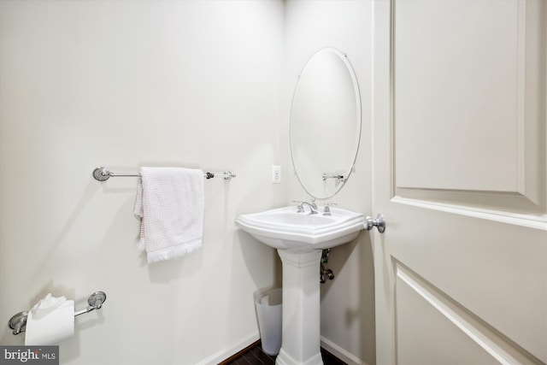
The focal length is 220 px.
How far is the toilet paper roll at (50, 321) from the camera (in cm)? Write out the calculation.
Endpoints: (26, 321), (74, 320)
Actual size: about 16.8 cm
Size in pixels = sqrt((74 - 26)^2 + (321 - 320)^2) = 48 px
Distance from the camera = focal length * actual size / size in pixels = 220 * 16.8 / 48 = 77.0 cm
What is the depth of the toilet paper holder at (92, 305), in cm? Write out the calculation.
Endpoints: (8, 327), (106, 295)
Actual size: about 39.7 cm
Size in pixels = sqrt((106 - 8)^2 + (327 - 295)^2) = 103 px
Distance from the camera = focal length * actual size / size in pixels = 220 * 39.7 / 103 = 84.8 cm
